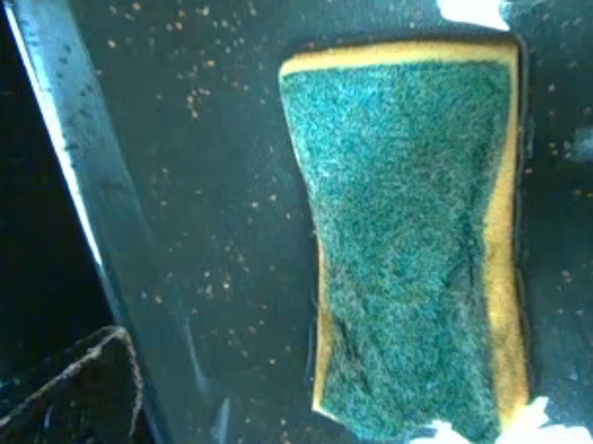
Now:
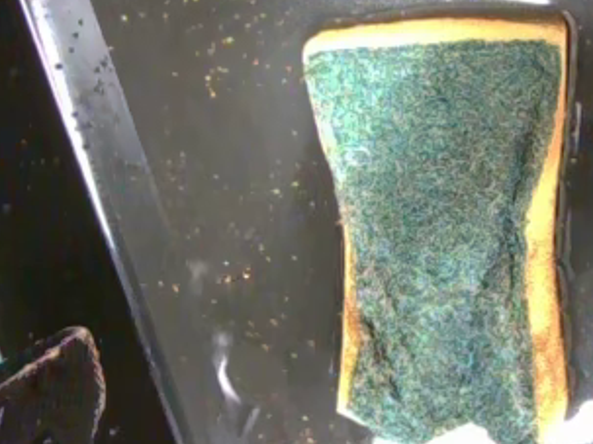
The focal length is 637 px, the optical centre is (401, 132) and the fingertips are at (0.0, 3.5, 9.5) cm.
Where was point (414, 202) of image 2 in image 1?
[380, 208]
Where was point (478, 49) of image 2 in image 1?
[437, 69]
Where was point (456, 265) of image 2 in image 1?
[420, 266]
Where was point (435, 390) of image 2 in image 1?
[403, 384]
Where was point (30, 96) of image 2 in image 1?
[21, 118]
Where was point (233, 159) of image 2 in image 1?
[213, 174]
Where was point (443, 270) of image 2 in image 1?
[408, 271]
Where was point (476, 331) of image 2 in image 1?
[440, 328]
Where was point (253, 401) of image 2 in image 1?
[232, 407]
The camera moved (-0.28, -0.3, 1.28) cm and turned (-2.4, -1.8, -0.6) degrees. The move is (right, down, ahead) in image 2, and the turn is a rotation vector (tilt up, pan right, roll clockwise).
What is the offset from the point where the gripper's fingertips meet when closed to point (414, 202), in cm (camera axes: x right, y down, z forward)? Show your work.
Match in image 1: (380, 208)
Lens distortion: small
Without the rotation = (380, 208) rotated by (2.4, 1.8, 0.6) degrees = (399, 181)
Parallax in y = 181 - 202 = -21 px
Pixels from centre = 181 - 132 = 49 px
Depth = (focal length * move down - pixels from centre * move ahead) / parallax = (637 * (-0.3) - 49 * 1.28) / (-21) = (-191.1 - 62.72) / (-21) = -253.82 / (-21) = 12.1 cm
Right of the camera = (x - centre x) * depth / focal length = (414 - 401) * 12.1 / 637 = 0.2 cm
Down from the camera = (y - centre y) * depth / focal length = (202 - 132) * 12.1 / 637 = 1.3 cm
Offset = (right, down, depth) - fingertips = (0.2, 1.3, 12.1) - (0.0, 3.5, 9.5) = (0.2, -2.2, 2.6) cm
Would the fingertips close on that exact spot? no
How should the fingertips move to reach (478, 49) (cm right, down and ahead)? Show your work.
Match in image 1: (437, 69)
Lens distortion: small
Without the rotation = (437, 69) rotated by (2.4, 1.8, 0.6) degrees = (458, 42)
Parallax in x = 458 - 478 = -20 px
Pixels from centre = 458 - 401 = 57 px
Depth = (focal length * move right - pixels from centre * move ahead) / parallax = (637 * (-0.28) - 57 * 1.28) / (-20) = (-178.36 - 72.96) / (-20) = -251.32 / (-20) = 12.6 cm
Right of the camera = (x - centre x) * depth / focal length = (478 - 401) * 12.6 / 637 = 1.5 cm
Down from the camera = (y - centre y) * depth / focal length = (49 - 132) * 12.6 / 637 = -1.6 cm
Offset = (right, down, depth) - fingertips = (1.5, -1.6, 12.6) - (0.0, 3.5, 9.5) = (1.5, -5.1, 3.1) cm
Would the fingertips close on that exact spot? no
